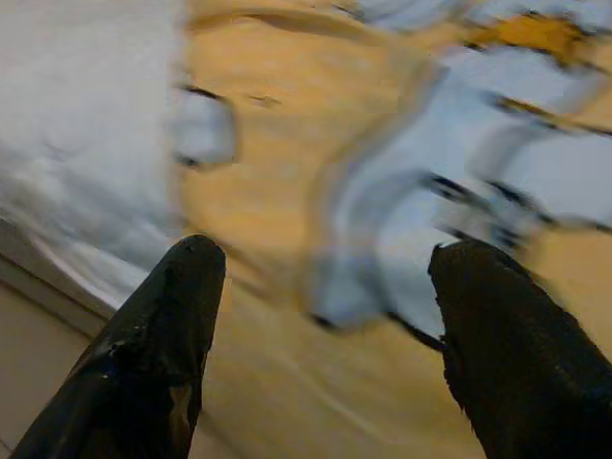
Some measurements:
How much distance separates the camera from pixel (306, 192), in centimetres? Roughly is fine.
The depth is 26 cm.
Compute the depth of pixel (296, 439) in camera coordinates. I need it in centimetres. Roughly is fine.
26 cm.
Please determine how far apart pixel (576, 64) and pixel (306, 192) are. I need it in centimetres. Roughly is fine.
Around 27 cm.
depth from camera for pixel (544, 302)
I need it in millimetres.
It's roughly 73 mm from the lens.
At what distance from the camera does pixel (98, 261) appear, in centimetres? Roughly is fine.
It's about 41 cm away.
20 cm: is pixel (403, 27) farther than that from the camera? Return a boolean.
true
